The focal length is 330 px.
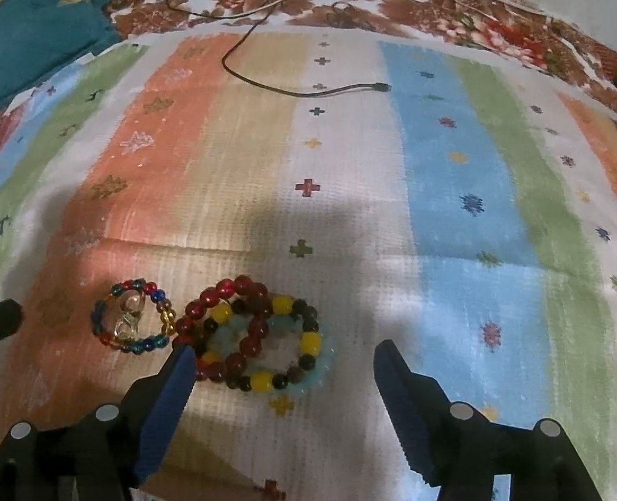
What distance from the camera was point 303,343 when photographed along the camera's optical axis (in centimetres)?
18.3

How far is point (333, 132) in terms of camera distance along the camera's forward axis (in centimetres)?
30.0

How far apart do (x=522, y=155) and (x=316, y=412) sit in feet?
1.11

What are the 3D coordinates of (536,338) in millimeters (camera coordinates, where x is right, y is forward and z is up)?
(174, 196, -63)

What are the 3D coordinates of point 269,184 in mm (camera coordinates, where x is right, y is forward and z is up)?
(-32, 265, 55)

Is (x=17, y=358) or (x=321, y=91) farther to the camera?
(x=321, y=91)

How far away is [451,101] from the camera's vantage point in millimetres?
344

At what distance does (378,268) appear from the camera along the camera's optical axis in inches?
8.76

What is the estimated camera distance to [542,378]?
0.18 meters

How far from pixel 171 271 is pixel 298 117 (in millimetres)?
197

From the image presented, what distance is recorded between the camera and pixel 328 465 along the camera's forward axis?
6.26 inches

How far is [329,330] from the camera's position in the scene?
20.2 centimetres

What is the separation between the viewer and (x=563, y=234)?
0.806ft

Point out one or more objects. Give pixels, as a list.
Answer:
- folded garment (42, 34)
- cable (293, 92)
- small bracelet (135, 317)

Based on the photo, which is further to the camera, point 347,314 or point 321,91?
point 321,91

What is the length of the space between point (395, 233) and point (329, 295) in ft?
0.23

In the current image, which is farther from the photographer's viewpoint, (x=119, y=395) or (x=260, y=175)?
(x=260, y=175)

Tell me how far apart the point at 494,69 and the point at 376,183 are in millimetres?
391
